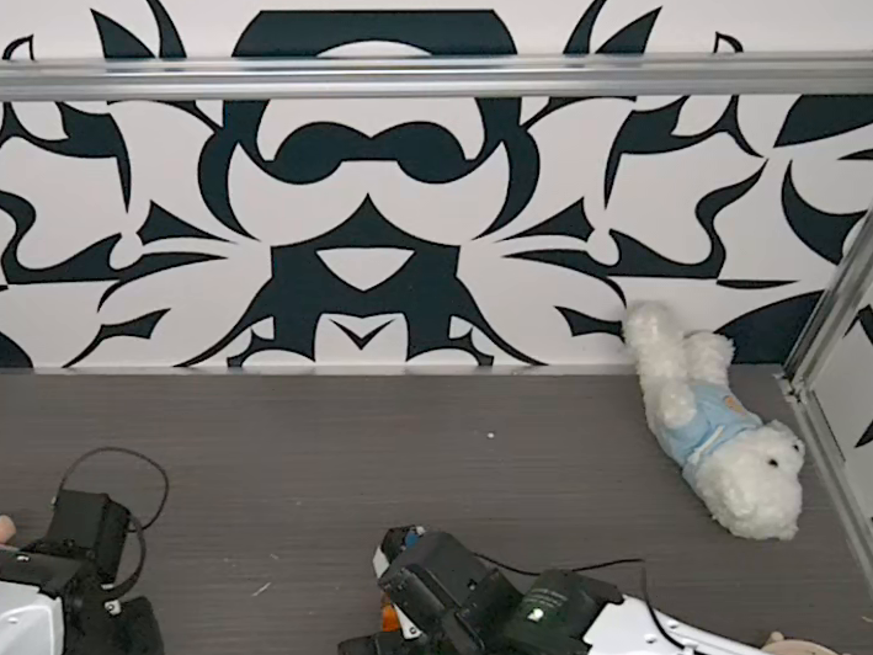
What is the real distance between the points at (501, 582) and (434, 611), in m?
0.051
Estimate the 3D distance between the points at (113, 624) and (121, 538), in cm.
7.1
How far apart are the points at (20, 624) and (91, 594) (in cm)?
8.6
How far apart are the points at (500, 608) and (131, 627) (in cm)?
33.8
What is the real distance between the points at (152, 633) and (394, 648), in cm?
21.5
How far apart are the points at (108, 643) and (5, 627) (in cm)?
17.9
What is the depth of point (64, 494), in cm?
73.7
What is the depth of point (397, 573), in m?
0.650
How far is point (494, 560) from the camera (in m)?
0.784
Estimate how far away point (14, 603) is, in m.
0.595
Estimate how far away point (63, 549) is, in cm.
71.6
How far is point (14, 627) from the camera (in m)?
0.582
